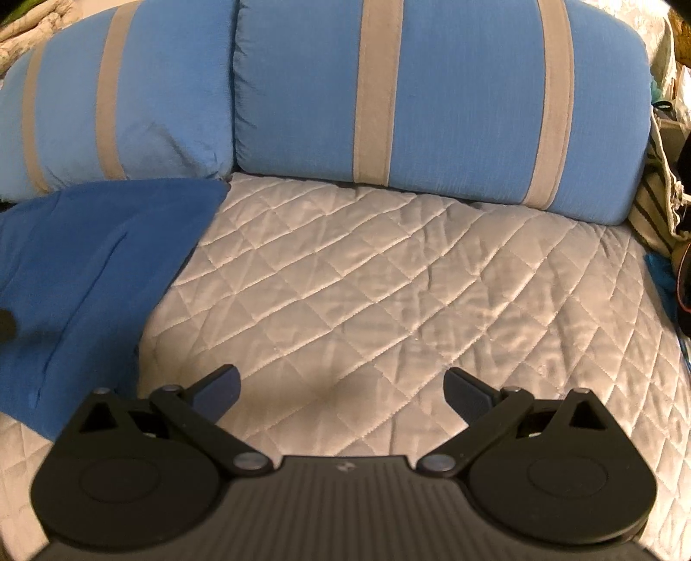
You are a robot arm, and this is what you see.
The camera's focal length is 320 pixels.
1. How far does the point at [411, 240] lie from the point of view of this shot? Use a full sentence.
The distance between the lens and the point at [411, 240] is 319 mm.
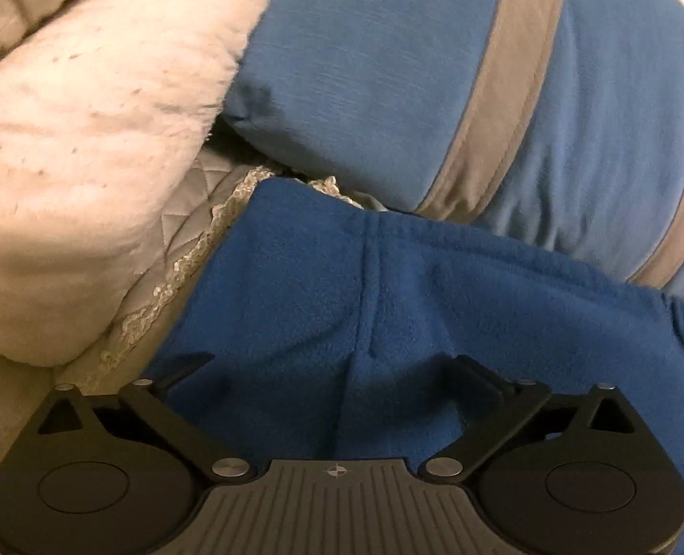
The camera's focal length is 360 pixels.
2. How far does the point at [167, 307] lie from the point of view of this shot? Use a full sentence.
The distance between the lens and the point at [167, 307] is 161 mm.
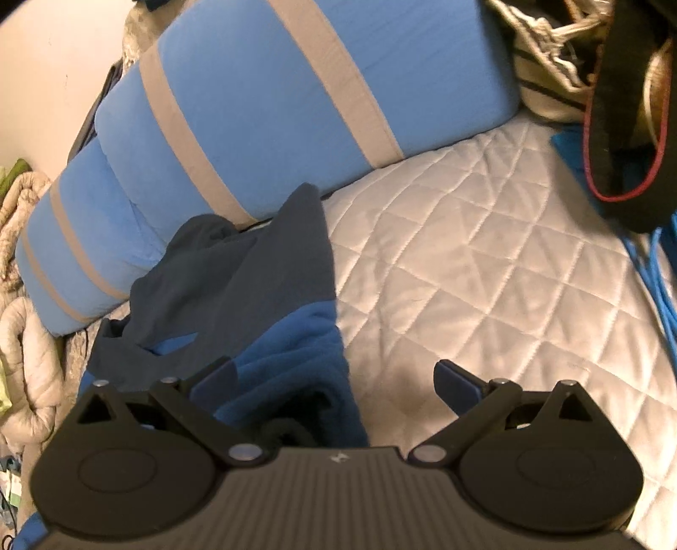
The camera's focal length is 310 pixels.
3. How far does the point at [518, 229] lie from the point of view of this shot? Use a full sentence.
The distance between the lens and the point at [518, 229] is 219 mm.
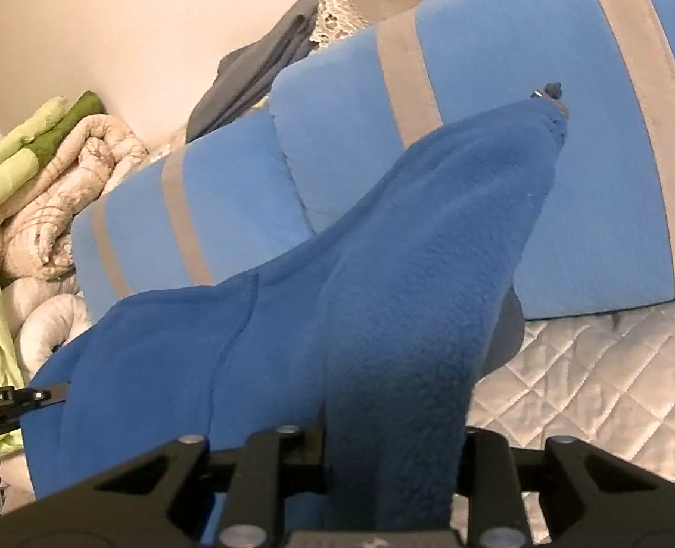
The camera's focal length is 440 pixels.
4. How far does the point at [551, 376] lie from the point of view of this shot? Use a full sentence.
The distance between the lens and the point at [551, 376] is 366 mm.
